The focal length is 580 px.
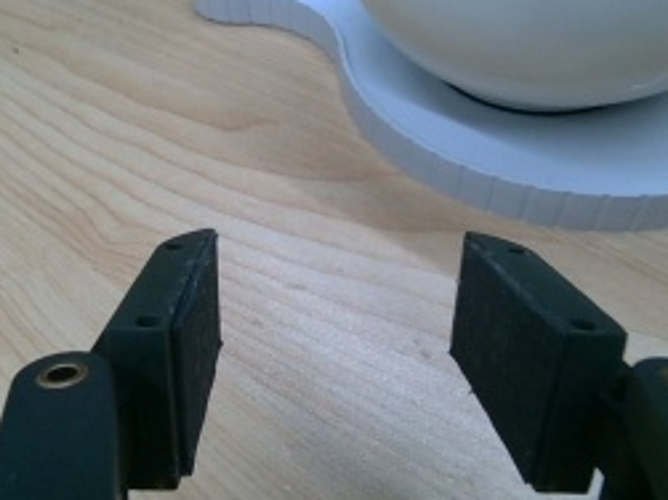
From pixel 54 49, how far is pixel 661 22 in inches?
9.41

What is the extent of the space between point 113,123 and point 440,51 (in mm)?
130

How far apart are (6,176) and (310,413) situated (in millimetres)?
148

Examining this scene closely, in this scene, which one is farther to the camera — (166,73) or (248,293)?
(166,73)

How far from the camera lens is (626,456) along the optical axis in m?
0.071

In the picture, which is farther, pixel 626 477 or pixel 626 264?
pixel 626 264

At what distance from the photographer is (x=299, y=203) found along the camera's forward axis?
7.49 inches

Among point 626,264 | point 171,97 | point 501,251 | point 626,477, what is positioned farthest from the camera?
point 171,97

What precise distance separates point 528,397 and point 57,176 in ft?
0.603

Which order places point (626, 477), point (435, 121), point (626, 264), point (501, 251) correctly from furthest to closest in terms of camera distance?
point (435, 121) > point (626, 264) > point (501, 251) > point (626, 477)

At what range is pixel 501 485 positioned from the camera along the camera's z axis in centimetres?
13.4

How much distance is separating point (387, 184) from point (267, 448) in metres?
0.093

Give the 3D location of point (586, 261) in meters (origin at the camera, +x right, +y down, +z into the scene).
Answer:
(0.072, 0.003, 0.171)

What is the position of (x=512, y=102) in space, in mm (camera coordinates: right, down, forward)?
(52, -44, 177)

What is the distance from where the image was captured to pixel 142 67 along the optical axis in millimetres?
242

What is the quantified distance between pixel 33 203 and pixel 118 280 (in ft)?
0.172

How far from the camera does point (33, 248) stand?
185mm

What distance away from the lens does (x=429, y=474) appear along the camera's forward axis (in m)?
0.136

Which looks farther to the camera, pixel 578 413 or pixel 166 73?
pixel 166 73

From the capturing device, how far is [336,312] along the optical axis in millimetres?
164

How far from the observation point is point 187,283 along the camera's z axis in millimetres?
86

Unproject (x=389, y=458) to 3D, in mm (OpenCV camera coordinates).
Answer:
(13, 50, 139)

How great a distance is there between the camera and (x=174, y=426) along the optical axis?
0.075 meters
